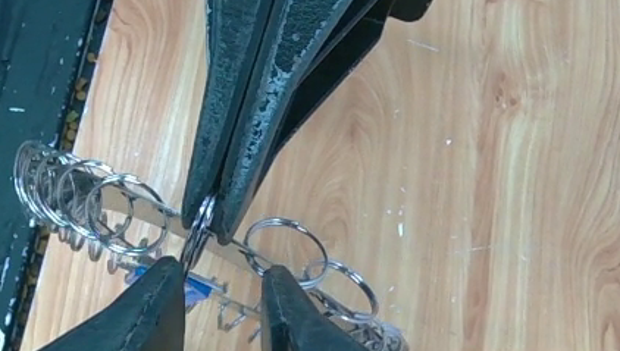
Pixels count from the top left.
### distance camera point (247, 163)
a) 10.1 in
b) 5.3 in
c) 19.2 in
b

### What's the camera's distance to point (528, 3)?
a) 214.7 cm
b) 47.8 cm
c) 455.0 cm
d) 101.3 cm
b

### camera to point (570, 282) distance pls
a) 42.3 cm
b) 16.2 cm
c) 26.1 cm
a

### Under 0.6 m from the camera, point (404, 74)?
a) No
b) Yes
b

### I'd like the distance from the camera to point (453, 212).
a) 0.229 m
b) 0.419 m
b

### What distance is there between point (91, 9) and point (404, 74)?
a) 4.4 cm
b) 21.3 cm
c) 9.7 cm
b

